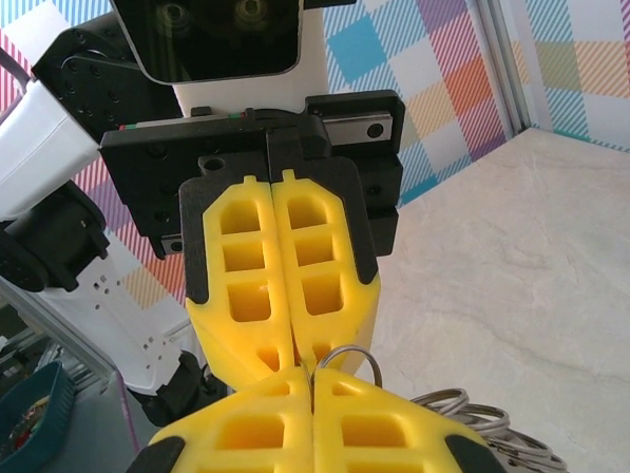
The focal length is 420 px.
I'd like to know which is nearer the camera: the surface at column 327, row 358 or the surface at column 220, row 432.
The surface at column 220, row 432.
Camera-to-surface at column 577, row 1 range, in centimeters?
Roughly 60.3 centimetres.
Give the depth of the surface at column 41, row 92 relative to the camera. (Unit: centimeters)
Roughly 24.3 centimetres.
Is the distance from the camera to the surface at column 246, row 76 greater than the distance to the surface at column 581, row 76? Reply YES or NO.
NO.
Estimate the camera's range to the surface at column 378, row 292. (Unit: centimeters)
Roughly 10.7 centimetres.
